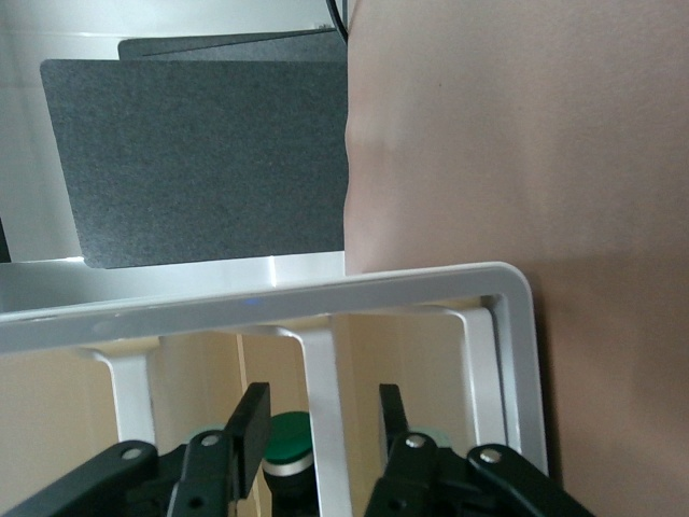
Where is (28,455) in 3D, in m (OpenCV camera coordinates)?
(-0.139, 0.084, 0.181)

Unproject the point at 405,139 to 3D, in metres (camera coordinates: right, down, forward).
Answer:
(0.044, -0.095, 0.321)

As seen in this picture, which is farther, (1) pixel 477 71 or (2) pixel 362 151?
(2) pixel 362 151

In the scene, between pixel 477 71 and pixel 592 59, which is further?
pixel 477 71

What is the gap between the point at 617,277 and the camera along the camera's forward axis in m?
0.132

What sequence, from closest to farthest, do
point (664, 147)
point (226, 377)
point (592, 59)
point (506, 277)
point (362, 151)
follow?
point (664, 147), point (592, 59), point (506, 277), point (226, 377), point (362, 151)

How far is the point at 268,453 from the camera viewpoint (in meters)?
0.200

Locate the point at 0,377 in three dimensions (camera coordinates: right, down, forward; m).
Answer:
(-0.136, 0.045, 0.163)

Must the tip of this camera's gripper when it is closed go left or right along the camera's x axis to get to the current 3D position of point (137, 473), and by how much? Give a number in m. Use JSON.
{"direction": "left", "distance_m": 0.042}

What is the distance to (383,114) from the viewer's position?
1.219 feet

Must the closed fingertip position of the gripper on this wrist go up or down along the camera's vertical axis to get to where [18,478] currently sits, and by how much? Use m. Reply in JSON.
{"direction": "down", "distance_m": 0.027}

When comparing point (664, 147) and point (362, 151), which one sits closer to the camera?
point (664, 147)

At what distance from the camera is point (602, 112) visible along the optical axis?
132 mm

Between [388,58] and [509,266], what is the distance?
9.88 inches

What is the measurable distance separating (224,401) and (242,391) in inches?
1.57

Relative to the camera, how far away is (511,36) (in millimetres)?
176

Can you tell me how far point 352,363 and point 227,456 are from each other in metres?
0.077

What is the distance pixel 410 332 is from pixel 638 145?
11.1 cm

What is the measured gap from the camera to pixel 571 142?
0.484ft

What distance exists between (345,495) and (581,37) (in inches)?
7.08

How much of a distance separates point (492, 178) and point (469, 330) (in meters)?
0.079

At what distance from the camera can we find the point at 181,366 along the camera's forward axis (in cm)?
17.4

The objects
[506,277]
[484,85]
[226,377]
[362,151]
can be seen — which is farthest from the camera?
[362,151]

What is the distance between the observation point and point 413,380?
19.8 centimetres

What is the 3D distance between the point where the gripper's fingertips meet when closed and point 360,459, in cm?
3.4

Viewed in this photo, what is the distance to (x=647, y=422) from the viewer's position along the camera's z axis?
125 mm

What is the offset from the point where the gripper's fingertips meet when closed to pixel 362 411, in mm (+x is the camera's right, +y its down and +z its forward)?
(17, 4, 21)
